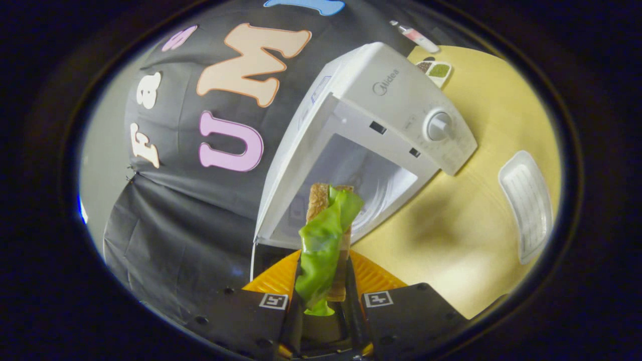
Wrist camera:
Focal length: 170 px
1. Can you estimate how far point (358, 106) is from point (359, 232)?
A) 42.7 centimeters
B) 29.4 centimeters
B
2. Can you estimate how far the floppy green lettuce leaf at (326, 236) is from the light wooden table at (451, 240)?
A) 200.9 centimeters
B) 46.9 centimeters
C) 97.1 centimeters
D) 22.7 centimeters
D
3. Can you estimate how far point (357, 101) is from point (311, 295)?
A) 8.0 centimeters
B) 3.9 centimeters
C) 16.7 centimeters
C
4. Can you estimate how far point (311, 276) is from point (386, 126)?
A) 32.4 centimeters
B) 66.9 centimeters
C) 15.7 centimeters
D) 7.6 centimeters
C
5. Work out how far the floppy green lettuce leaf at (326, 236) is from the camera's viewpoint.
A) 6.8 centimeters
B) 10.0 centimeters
B
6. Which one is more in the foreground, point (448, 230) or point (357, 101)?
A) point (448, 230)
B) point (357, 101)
B
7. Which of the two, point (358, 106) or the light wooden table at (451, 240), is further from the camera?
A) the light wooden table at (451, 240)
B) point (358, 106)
A
